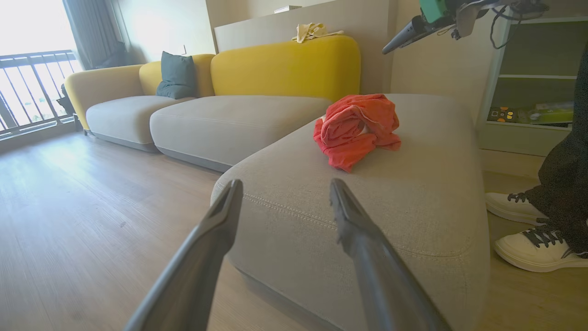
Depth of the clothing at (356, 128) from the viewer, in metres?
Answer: Approx. 0.461 metres
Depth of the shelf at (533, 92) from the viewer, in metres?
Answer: Approx. 1.148 metres
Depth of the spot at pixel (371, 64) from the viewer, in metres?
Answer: Approx. 1.303 metres
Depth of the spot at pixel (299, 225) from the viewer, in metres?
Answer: Approx. 0.403 metres
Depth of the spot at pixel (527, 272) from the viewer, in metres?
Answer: Approx. 0.612 metres
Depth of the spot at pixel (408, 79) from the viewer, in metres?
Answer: Approx. 1.462 metres
